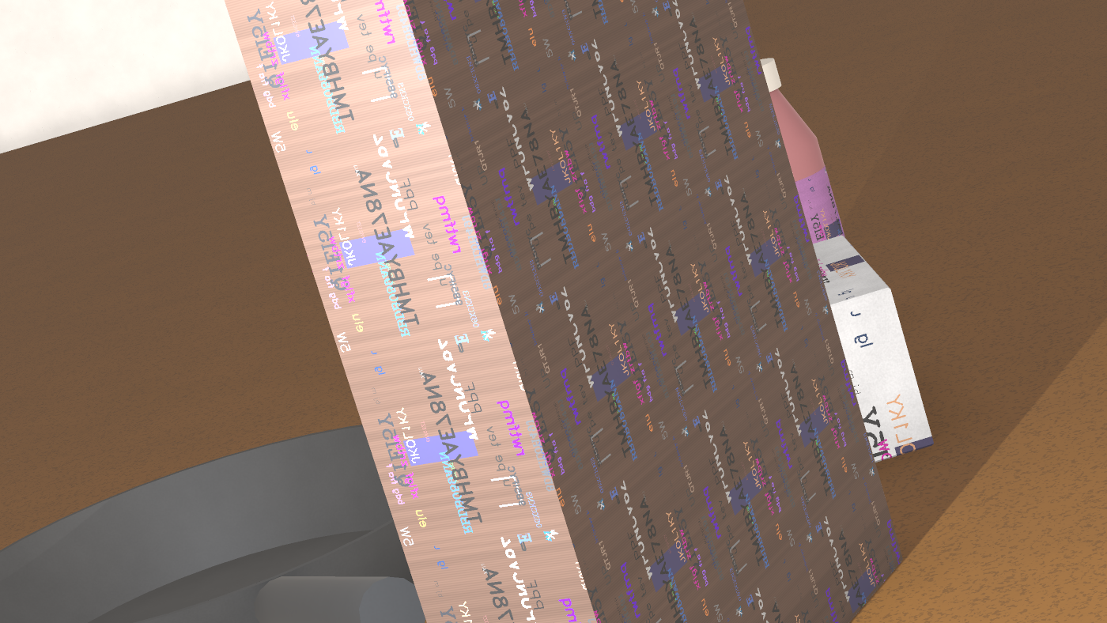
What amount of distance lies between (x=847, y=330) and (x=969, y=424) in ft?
0.227

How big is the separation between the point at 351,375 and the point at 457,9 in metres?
0.109

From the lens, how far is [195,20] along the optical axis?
3.787 metres

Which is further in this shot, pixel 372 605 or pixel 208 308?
pixel 208 308

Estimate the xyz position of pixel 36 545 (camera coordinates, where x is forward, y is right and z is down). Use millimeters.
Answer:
(1175, -229, 104)

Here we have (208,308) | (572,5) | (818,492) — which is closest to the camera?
(572,5)

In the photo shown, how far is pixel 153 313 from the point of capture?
6.504 feet

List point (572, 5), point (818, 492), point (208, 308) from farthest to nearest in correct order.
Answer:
point (208, 308) → point (818, 492) → point (572, 5)

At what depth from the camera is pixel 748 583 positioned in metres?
0.830

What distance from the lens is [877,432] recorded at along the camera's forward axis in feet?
3.466

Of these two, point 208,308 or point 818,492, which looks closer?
point 818,492

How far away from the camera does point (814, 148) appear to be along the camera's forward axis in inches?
49.39

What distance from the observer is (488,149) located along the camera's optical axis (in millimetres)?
737

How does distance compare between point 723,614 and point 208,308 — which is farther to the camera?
point 208,308

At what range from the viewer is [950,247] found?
1.396 metres

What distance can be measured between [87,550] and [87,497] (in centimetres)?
25.1

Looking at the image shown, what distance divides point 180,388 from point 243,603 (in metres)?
0.684

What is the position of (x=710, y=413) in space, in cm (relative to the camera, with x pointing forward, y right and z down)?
(82.6, 4.9, 3.2)

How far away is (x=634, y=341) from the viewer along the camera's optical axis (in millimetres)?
792

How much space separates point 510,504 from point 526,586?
25 millimetres

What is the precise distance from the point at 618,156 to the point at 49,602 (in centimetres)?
46.6

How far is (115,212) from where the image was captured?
106.17 inches

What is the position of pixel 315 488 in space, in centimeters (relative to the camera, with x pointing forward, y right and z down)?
(119.6, -10.8, 8.0)
